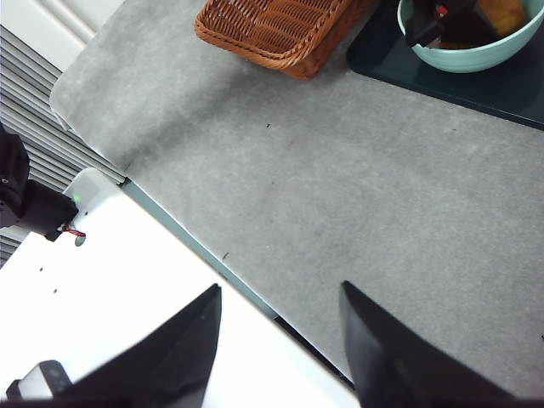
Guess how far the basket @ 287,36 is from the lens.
Maybe 47.4cm.

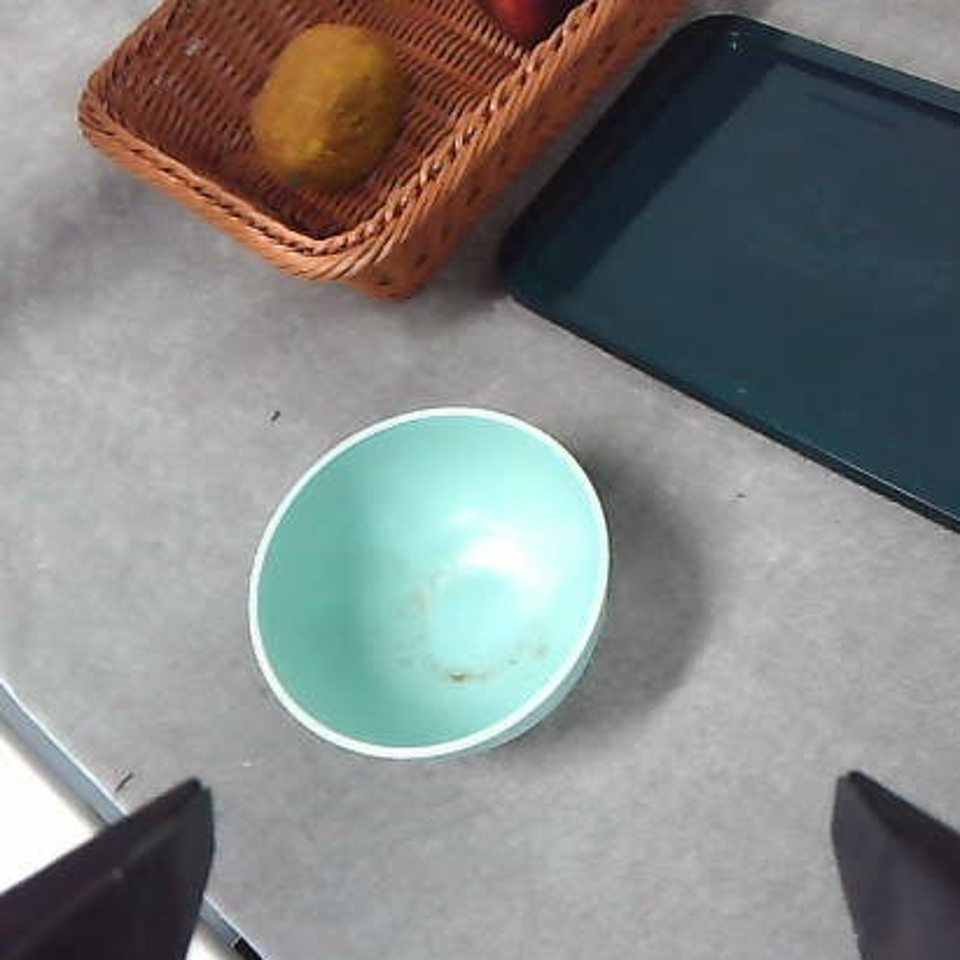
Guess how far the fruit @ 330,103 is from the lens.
Maybe 43.6cm.

